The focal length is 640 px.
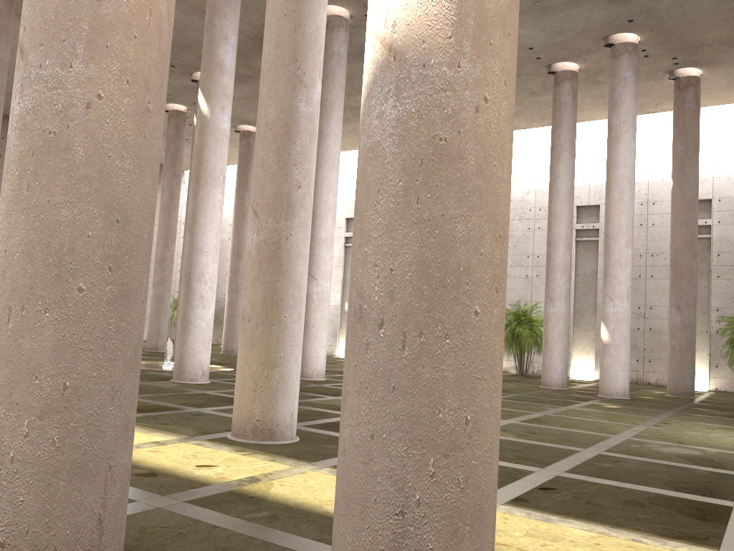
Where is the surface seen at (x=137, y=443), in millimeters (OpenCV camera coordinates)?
(-2551, 1864, 7081)

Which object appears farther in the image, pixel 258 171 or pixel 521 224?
pixel 521 224

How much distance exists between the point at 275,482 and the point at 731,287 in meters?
23.3

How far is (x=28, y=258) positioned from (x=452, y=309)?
2.12 m

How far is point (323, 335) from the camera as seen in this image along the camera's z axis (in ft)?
57.2

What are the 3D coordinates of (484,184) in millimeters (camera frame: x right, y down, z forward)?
(547, -427, 2967)

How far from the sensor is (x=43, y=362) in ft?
10.3

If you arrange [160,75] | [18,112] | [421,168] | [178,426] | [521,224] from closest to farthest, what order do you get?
[421,168] < [18,112] < [160,75] < [178,426] < [521,224]

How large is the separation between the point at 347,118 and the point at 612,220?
13.2 metres

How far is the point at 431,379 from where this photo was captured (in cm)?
283

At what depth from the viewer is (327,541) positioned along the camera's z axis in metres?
4.21

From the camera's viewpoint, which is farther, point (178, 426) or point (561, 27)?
point (561, 27)

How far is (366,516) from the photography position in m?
2.86

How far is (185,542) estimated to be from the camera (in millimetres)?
4024

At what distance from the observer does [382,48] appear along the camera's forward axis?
10.2 ft

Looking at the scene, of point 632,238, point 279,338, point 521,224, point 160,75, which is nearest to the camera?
point 160,75

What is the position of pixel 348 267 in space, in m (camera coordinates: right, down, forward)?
(-0.97, -0.40, 33.83)

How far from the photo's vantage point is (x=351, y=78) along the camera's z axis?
2311 cm

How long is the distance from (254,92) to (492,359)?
24016 millimetres

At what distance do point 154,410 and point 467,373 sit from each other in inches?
309

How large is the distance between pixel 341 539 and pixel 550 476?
440 cm

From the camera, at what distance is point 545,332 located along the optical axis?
20.2 meters

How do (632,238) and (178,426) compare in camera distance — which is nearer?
(178,426)
